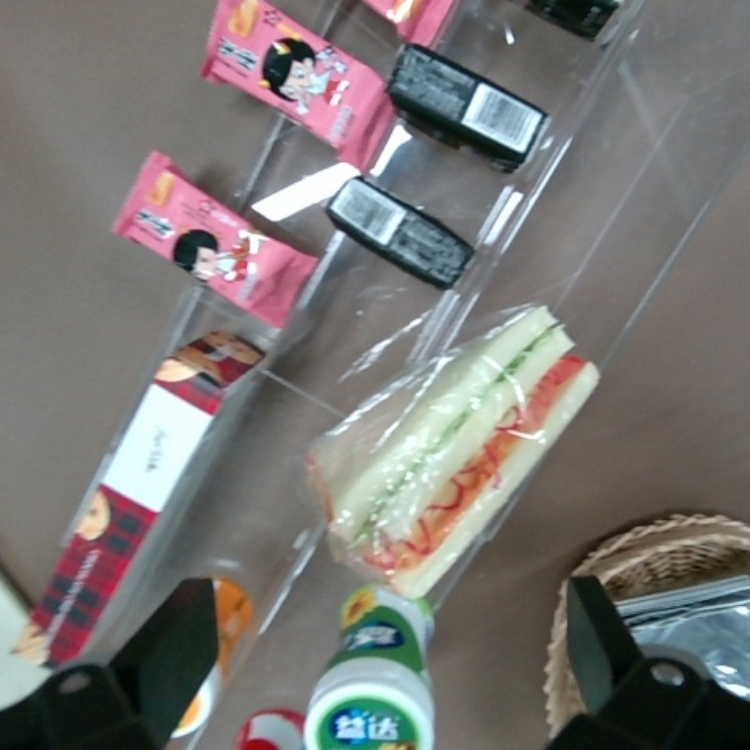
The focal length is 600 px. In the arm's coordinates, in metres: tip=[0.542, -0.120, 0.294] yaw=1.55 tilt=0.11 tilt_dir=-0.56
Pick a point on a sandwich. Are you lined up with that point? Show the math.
Sandwich: at (460, 453)
Going straight down, the gripper lands at: (418, 482)
Error right in the image ~ 0.014 m
Error up in the image ~ 0.004 m
Image right, in the arm's axes = (cos(yaw), sin(yaw)) = (cos(1.55), sin(1.55)) = (0.021, 1.000)
Image up, in the arm's axes = (-sin(yaw), cos(yaw)) = (-1.000, 0.021)
Move = error right * image right + error up * image up = 0.014 * (0.021, 1.000) + 0.004 * (-1.000, 0.021) = (-0.004, 0.014) m
Goal = tip + move = (0.542, -0.120) + (-0.004, 0.014) = (0.538, -0.106) m
Length of the move = sqrt((-0.004)**2 + 0.014**2) = 0.015 m
Lined up (within 0.02 m)? 0.015 < 0.02, so yes
